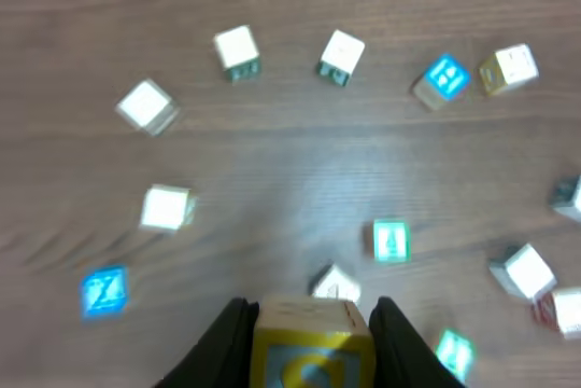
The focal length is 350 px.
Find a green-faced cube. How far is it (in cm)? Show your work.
Pixel: (235, 44)
Endpoints: (230, 29), (246, 78)
Apparent size = √((246 - 230)² + (78 - 29)²) = 52 px
True size ≈ 4.3 cm
Distance = focal length × true size / apparent size = 350 × 4.3 / 52 = 28.9 cm
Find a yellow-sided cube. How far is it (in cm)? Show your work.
Pixel: (314, 348)
Endpoints: (253, 342), (372, 342)
Apparent size = 372 - 253 = 119 px
True size ≈ 2.6 cm
Distance = focal length × true size / apparent size = 350 × 2.6 / 119 = 7.6 cm
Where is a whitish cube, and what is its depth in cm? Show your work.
Pixel: (149, 109)
Endpoints: (133, 124), (165, 92)
Apparent size = √((165 - 133)² + (124 - 92)²) = 45 px
True size ≈ 3.7 cm
Distance = focal length × true size / apparent size = 350 × 3.7 / 45 = 28.8 cm
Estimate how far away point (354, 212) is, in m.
0.318
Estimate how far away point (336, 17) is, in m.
0.340
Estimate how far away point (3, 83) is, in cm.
31.6
